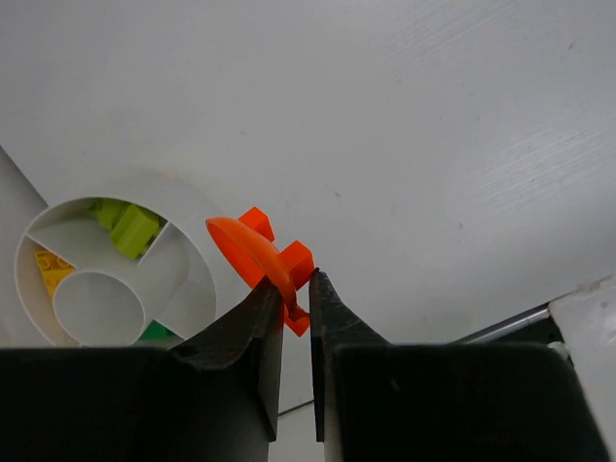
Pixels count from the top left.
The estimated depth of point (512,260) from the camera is 0.358 metres.
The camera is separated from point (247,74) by 0.311 metres.
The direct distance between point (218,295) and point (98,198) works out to 0.131 metres.
